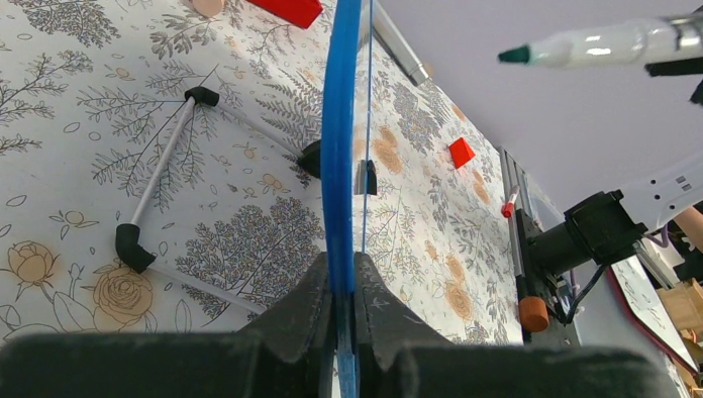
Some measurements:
Question: What's the depth to point column 295, row 162?
Options: 0.21 m | 0.12 m | 0.36 m | 0.61 m
Answer: 0.36 m

Question: What's the depth to point column 190, row 309?
Options: 0.39 m | 0.22 m | 0.68 m
Answer: 0.22 m

Question: What's the depth to point column 200, row 118?
Options: 0.19 m | 0.31 m | 0.12 m
Answer: 0.31 m

Question: What's the depth to point column 456, row 310?
Options: 0.41 m | 0.20 m | 0.84 m
Answer: 0.41 m

Question: What's the depth to point column 624, row 60?
Options: 0.10 m | 0.06 m
Answer: 0.10 m

Question: What's the depth to point column 218, row 212?
Options: 0.13 m | 0.27 m | 0.07 m | 0.03 m
Answer: 0.27 m

Question: How far from the camera would you say point column 331, row 275 is?
Options: 0.17 m | 0.10 m
Answer: 0.10 m

